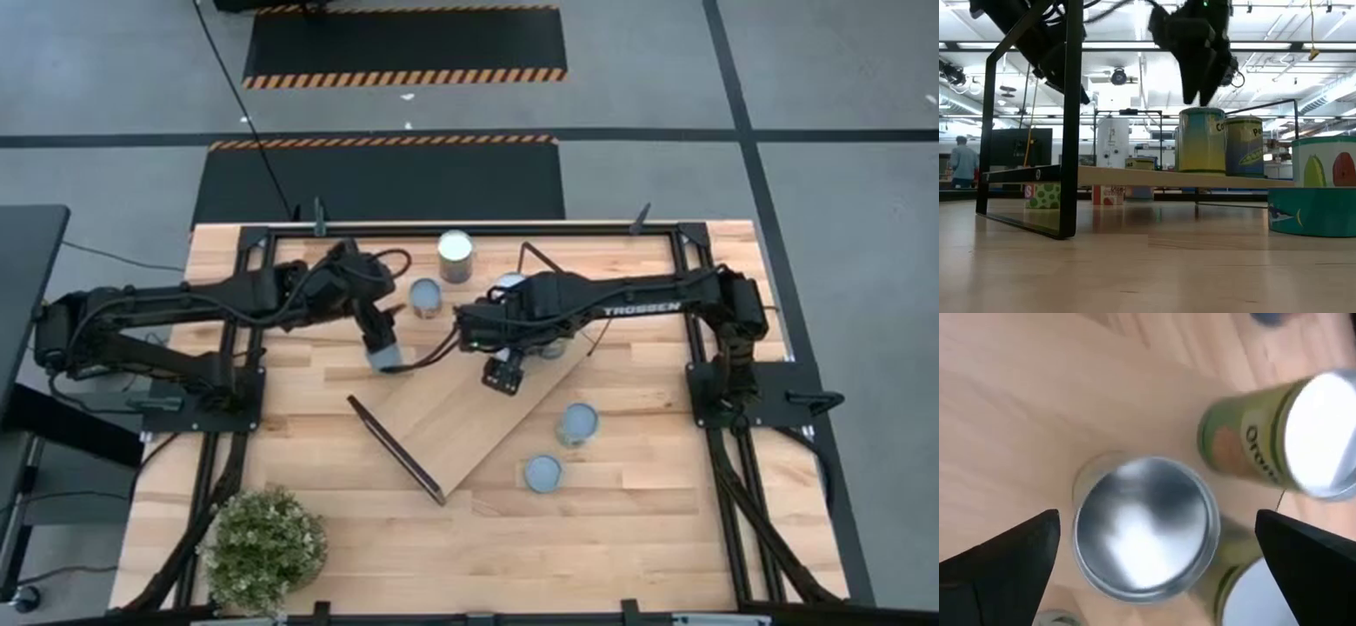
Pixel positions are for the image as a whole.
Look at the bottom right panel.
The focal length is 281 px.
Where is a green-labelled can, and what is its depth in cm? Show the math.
Position in the image: (1298, 439)
Edges: (1286, 383), (1316, 498)
Span in the image = √((1316 − 1286)² + (498 − 383)²) = 119 px
Real span ≈ 6.3 cm
Distance from the camera = focal length × real span / span in the image = 281 × 6.3 / 119 = 14.9 cm
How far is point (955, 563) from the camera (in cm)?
6.2
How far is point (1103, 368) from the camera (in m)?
0.210
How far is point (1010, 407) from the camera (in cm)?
20.0
